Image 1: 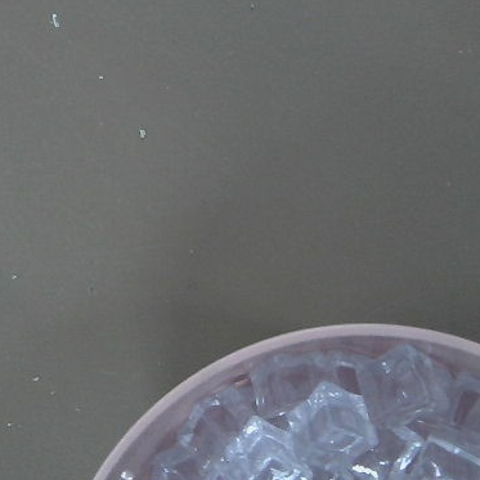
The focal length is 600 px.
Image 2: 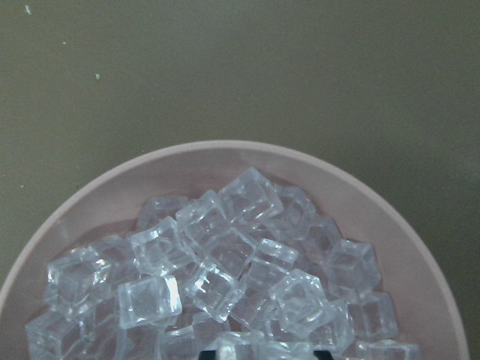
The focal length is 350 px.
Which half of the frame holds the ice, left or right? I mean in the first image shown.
right
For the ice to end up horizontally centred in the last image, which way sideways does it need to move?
right
